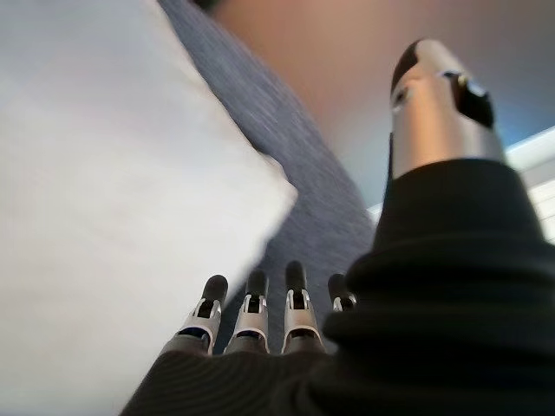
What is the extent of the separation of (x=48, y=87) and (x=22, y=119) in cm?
2.7

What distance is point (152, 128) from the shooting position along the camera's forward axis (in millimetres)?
222

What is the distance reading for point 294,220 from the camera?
0.46 m

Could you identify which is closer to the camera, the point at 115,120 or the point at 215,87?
the point at 115,120

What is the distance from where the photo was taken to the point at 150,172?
226 mm

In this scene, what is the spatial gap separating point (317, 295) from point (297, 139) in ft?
0.88

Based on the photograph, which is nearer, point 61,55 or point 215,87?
point 61,55

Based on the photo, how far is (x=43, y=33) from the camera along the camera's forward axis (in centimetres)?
17.3

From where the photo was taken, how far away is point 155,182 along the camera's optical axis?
0.23 meters

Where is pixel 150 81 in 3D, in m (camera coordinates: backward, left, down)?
(-0.218, 0.103, -0.108)

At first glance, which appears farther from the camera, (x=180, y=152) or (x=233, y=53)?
(x=233, y=53)

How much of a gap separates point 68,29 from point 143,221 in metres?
0.14

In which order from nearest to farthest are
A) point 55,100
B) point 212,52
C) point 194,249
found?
point 55,100 < point 194,249 < point 212,52

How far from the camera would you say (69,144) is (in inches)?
7.30

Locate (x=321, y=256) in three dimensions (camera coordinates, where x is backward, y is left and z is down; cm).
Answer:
(-44.9, -7.6, 7.4)

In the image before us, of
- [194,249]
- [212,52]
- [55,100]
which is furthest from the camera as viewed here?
[212,52]

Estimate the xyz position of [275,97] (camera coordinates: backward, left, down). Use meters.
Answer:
(-0.444, 0.002, -0.192)

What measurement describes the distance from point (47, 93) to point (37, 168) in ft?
0.17

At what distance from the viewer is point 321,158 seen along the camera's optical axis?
19.29 inches

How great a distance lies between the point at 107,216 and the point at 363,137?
1.636 ft

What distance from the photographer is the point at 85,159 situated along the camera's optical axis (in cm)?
19.3

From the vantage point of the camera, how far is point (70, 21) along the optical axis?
0.18 m
